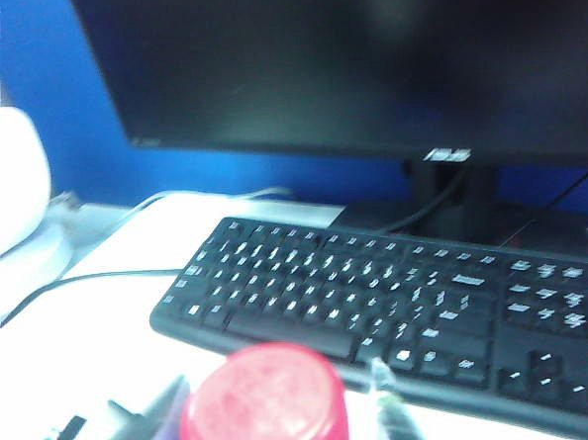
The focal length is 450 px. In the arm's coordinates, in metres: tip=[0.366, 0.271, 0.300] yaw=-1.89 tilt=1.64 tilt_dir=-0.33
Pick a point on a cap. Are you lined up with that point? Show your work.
Cap: at (267, 394)
Where the gripper would land if it went straight down: (280, 376)
Error right in the picture ~ 0.001 m
Error up in the picture ~ -0.011 m
Picture right, in the arm's axes = (cos(yaw), sin(yaw)) = (cos(-1.89), sin(-1.89)) = (-0.314, -0.949)
Picture up, in the arm's axes = (-sin(yaw), cos(yaw)) = (0.949, -0.314)
Move = error right * picture right + error up * picture up = 0.001 * (-0.314, -0.949) + (-0.011) * (0.949, -0.314) = (-0.011, 0.003) m
Goal = tip + move = (0.366, 0.271) + (-0.011, 0.003) = (0.355, 0.274) m
Length of the move = sqrt((-0.011)**2 + 0.003**2) = 0.011 m
Lined up (within 0.02 m)? 0.011 < 0.02, so yes
